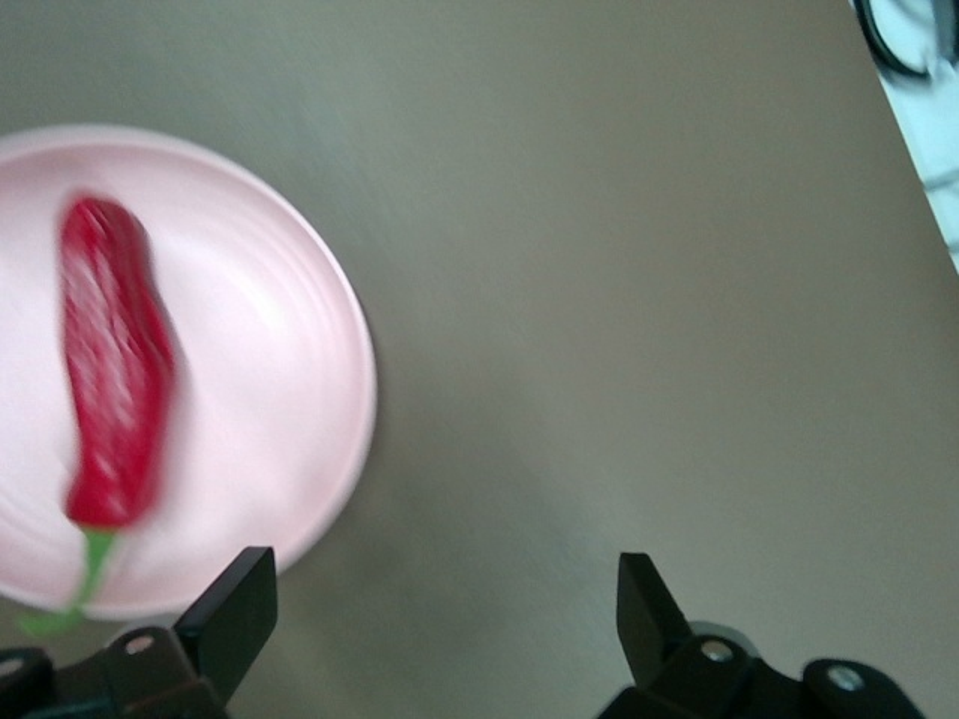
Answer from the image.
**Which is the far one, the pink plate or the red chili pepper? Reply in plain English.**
Between the red chili pepper and the pink plate, the one that lies farther from the camera is the pink plate.

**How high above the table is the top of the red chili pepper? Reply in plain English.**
Measured up from the table, the highest point of the red chili pepper is at 0.041 m.

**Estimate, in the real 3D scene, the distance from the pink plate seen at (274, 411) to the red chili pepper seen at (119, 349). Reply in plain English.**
The estimated distance from the red chili pepper seen at (119, 349) to the pink plate seen at (274, 411) is 0.068 m.

